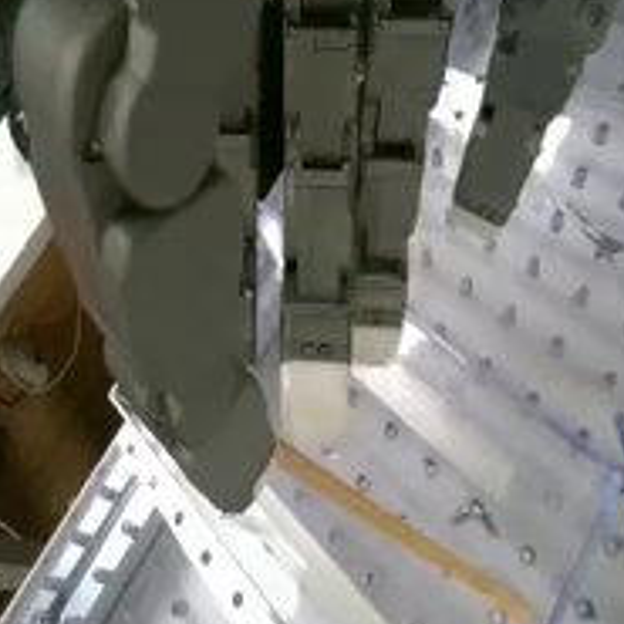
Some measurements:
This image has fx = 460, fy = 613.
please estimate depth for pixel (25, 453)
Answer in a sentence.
The z-distance from the camera to pixel (25, 453) is 125 cm.

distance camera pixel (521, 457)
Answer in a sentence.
The camera is separated from pixel (521, 457) by 22 cm.

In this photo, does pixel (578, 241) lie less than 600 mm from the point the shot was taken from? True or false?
true

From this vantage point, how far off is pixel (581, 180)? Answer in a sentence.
From the viewpoint of this photo, pixel (581, 180) is 26 cm away.

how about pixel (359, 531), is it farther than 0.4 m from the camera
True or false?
false

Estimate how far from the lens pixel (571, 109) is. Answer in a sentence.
The distance from the camera to pixel (571, 109) is 28 cm.

